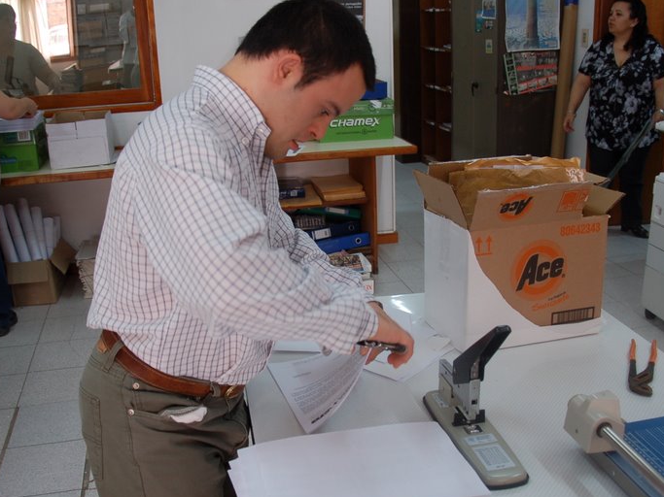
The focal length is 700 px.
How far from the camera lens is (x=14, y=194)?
4.22 meters

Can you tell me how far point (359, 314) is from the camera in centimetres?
104

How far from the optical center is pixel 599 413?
3.79 ft

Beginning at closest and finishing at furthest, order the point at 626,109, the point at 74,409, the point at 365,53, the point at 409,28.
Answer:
the point at 365,53
the point at 74,409
the point at 626,109
the point at 409,28

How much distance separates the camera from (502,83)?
5.49 m

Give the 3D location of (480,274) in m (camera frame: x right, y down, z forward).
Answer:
(0.31, 0.05, 1.50)

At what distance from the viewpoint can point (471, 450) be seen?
3.87 ft

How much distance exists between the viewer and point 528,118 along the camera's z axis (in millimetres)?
5613

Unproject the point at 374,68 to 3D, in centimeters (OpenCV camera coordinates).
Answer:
(7, -29, 116)

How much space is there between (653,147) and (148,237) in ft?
15.4

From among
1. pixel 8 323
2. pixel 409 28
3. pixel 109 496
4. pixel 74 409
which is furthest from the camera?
pixel 409 28

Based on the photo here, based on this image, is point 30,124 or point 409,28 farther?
point 409,28

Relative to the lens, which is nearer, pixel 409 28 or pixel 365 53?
pixel 365 53

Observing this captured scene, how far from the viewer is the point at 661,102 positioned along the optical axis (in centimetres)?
442

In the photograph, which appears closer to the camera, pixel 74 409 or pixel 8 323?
pixel 74 409

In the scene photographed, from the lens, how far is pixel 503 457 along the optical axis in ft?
3.81

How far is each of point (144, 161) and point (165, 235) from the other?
12 cm

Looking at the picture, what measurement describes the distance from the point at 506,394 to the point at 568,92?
4.50m

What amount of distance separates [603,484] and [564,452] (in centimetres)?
9

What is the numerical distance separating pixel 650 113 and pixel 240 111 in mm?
4081

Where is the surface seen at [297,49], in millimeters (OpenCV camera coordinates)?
(-53, -298, 1060)

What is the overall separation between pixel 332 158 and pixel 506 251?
2627 mm

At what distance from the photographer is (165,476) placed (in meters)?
1.25
